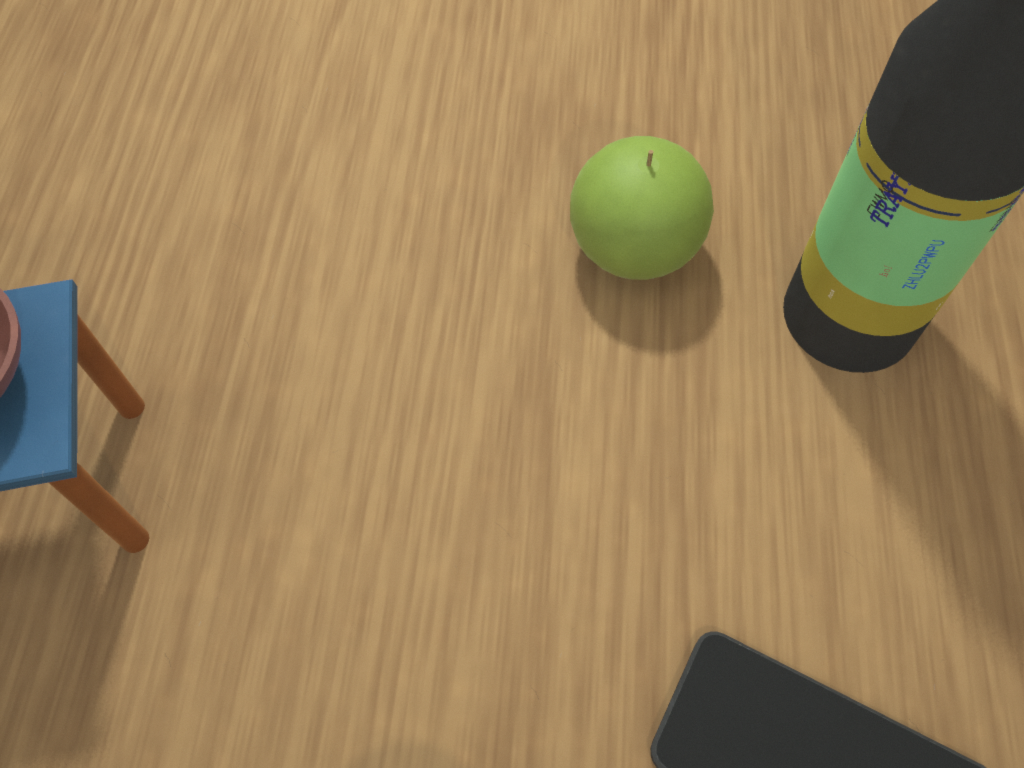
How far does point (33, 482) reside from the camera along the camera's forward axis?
0.397m

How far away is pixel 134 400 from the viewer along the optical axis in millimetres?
517

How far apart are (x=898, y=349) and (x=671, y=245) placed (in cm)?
13.4

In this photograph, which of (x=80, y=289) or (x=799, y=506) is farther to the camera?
(x=80, y=289)

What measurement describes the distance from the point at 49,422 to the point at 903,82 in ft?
1.231

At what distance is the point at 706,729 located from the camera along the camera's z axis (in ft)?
1.448

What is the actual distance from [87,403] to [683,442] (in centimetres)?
32.5

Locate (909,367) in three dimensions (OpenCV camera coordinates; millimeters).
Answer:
(221, -9, 538)

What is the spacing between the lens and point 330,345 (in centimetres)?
54.7

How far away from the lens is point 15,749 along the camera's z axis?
0.447 m

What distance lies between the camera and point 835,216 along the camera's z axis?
0.465 meters

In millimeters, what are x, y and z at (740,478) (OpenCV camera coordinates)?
(120, 50, 508)

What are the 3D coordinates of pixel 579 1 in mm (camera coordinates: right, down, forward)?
(47, -267, 675)

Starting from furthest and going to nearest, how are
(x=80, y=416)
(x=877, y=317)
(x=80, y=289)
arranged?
(x=80, y=289) > (x=80, y=416) > (x=877, y=317)

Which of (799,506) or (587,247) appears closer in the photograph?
(799,506)

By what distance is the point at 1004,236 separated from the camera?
579 mm

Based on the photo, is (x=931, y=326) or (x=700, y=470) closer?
(x=700, y=470)

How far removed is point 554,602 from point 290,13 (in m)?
0.448

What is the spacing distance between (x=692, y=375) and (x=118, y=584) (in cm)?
31.9

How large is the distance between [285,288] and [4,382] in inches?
7.79

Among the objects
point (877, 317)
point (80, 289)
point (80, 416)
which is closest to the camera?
point (877, 317)

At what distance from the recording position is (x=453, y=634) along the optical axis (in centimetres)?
47.1

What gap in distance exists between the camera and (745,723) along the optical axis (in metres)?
0.443
